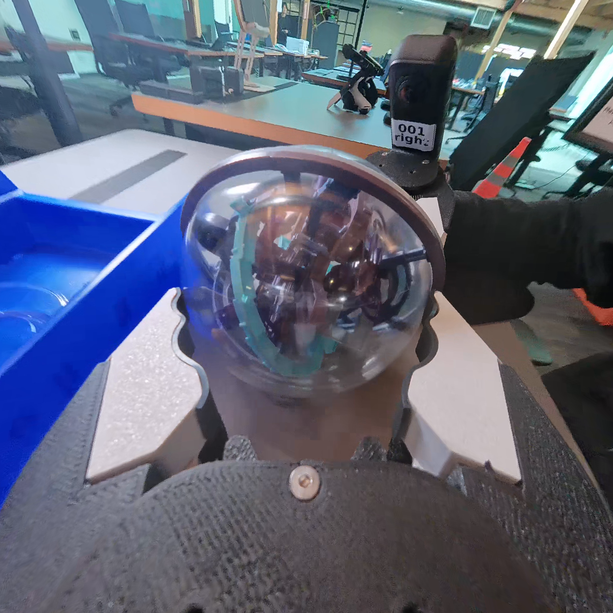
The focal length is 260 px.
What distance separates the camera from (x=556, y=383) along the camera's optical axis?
262 millimetres

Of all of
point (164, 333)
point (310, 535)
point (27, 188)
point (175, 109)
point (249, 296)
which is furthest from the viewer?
point (175, 109)

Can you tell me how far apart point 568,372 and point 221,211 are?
0.360 metres

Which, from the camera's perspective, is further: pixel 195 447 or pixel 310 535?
pixel 195 447

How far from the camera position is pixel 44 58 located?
1.521ft

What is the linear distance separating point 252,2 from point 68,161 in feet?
2.746

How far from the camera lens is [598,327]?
1.535 meters

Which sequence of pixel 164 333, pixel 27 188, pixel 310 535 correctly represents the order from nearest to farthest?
pixel 310 535 < pixel 164 333 < pixel 27 188

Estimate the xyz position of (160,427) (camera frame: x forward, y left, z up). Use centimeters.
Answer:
(6.4, 3.6, -3.0)

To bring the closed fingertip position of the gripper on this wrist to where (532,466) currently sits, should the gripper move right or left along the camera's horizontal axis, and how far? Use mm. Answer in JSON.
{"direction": "right", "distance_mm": 50}

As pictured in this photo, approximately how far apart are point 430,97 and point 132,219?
29.2 centimetres

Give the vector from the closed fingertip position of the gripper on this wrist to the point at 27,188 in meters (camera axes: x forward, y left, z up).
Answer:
(0.215, 0.400, 0.154)

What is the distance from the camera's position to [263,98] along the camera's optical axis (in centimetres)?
83.5

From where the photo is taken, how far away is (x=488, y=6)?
468.4cm

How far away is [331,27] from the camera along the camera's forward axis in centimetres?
472.3

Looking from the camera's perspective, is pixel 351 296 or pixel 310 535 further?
pixel 351 296

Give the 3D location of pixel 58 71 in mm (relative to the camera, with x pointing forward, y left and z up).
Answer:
(1398, 1345, 1279)

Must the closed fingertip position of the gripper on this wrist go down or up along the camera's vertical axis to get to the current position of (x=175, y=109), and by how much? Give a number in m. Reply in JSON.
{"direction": "up", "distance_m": 0.441}

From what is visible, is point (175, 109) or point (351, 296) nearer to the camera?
point (351, 296)

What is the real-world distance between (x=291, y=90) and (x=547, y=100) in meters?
0.898

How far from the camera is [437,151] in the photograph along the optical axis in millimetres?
240

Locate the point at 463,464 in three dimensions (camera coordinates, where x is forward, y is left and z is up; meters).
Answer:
(0.058, -0.035, -0.035)

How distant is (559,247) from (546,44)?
778.1 centimetres

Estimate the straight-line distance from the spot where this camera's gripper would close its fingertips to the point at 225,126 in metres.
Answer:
0.631

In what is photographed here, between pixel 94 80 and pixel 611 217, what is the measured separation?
643.0 centimetres

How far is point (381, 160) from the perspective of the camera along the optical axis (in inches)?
9.83

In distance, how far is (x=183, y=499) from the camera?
1.87 inches
